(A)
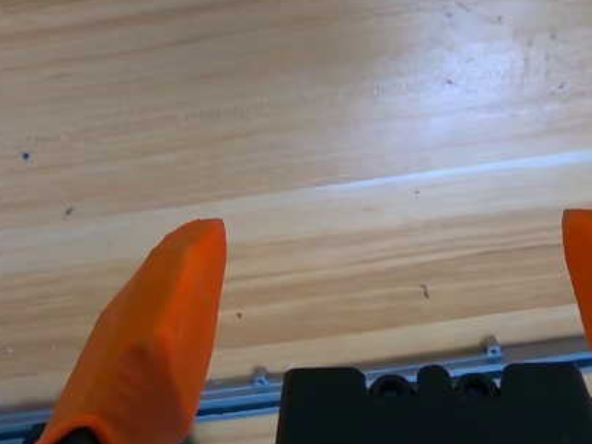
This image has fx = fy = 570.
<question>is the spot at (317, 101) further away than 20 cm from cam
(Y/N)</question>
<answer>Y</answer>
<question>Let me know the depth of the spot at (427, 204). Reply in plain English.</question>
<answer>I'd say 29.1 cm.</answer>
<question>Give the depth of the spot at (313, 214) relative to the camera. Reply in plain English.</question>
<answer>It's roughly 29.8 cm from the lens.</answer>
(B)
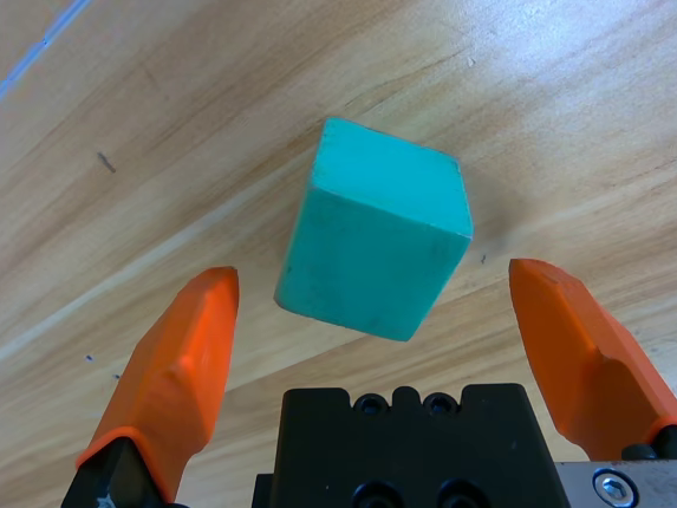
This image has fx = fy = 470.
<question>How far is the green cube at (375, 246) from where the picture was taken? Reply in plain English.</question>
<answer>It's roughly 11.0 cm from the lens.</answer>
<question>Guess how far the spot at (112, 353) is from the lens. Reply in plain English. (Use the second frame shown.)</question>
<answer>The spot at (112, 353) sits about 21.3 cm away.</answer>
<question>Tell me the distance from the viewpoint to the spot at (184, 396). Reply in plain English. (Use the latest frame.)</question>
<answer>Somewhere near 9.9 cm.</answer>
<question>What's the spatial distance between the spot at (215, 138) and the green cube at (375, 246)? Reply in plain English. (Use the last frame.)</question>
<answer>Close to 6.4 cm.</answer>
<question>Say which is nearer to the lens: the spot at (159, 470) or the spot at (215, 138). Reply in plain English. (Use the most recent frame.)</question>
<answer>Should be the spot at (159, 470).</answer>
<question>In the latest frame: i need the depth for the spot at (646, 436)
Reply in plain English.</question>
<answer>8.0 cm or so.</answer>
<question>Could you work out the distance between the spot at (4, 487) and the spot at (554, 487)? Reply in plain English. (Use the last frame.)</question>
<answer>That's roughly 38.8 cm.</answer>
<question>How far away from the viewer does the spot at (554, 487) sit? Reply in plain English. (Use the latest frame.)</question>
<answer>Maybe 6.0 cm.</answer>
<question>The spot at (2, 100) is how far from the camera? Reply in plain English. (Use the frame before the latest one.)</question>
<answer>About 28.5 cm from the camera.</answer>
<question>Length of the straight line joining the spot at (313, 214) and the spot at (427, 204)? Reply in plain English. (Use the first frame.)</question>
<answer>roughly 6.0 cm</answer>
